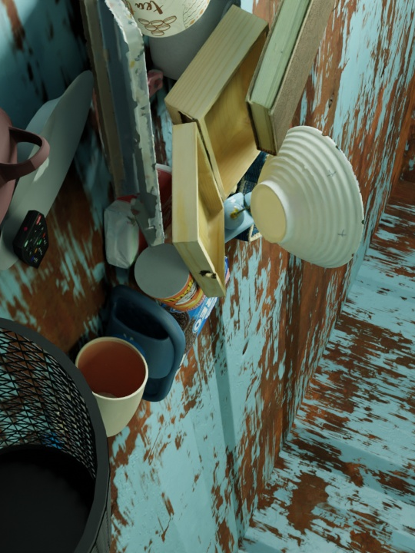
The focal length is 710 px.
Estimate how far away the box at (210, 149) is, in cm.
79.0
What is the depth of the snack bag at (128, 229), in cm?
80.5
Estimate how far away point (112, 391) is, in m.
0.77
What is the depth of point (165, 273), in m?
0.85
